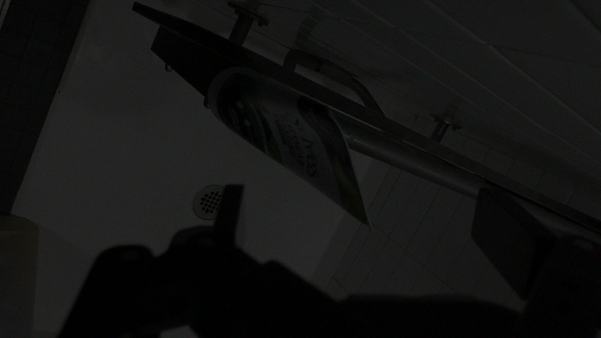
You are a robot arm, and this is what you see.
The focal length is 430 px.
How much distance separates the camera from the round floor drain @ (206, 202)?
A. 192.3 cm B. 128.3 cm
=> B.
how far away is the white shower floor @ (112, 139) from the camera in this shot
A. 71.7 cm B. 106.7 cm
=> B.
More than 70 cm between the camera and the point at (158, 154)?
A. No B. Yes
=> B.
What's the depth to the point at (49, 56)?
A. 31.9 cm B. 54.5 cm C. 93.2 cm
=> C.
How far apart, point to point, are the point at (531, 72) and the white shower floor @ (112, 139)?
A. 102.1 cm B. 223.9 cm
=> A.
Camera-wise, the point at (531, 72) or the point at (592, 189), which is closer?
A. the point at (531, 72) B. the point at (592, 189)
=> A.
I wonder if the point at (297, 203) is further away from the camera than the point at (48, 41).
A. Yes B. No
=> A.
